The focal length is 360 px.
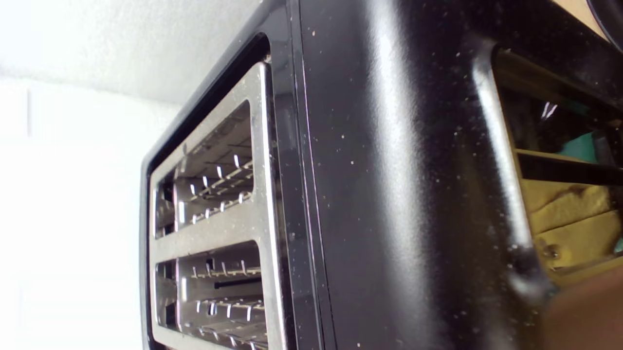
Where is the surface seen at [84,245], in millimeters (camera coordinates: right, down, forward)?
(-208, 59, 352)

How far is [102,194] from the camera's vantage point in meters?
0.381

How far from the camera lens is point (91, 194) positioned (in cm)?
37.5

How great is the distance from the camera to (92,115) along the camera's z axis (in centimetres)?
41.0

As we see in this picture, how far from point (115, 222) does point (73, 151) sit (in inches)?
3.44

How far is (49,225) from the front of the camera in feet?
1.123

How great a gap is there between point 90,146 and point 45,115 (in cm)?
5.2

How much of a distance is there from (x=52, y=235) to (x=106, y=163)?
9.2cm

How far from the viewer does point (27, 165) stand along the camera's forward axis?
353 millimetres

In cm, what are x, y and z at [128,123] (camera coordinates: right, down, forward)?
(-20.3, -7.2, 42.9)

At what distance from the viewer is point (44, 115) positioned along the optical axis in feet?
1.249

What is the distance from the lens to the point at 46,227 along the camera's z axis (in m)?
0.341

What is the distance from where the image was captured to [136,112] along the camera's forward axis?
441mm

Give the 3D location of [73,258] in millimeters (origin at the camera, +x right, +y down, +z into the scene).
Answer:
(-213, 70, 343)

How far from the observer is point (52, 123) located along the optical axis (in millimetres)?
382
